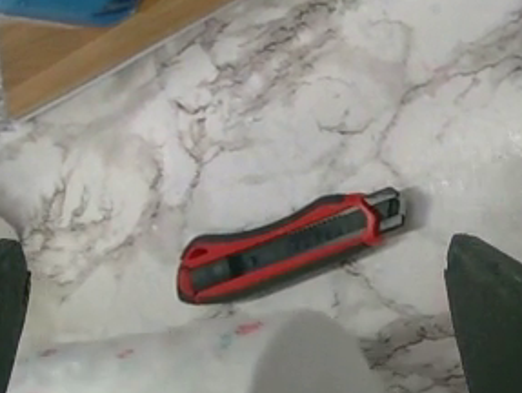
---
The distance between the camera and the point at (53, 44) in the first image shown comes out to 50.6 centimetres.
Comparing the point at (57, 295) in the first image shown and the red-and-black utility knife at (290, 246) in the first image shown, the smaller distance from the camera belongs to the red-and-black utility knife at (290, 246) in the first image shown.
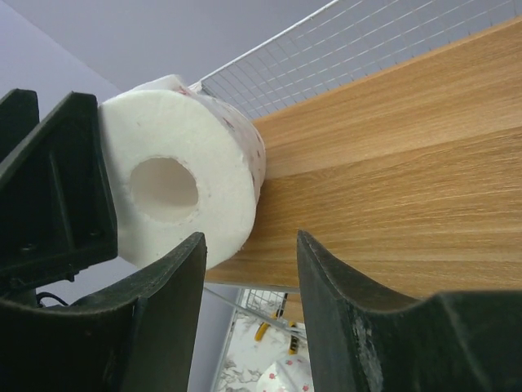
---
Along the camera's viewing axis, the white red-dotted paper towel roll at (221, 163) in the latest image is 17.8 centimetres out.
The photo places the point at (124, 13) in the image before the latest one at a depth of 44.7 centimetres.
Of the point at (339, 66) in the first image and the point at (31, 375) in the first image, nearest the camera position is the point at (31, 375) in the first image.
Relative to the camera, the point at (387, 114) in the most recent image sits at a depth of 23.7 centimetres.
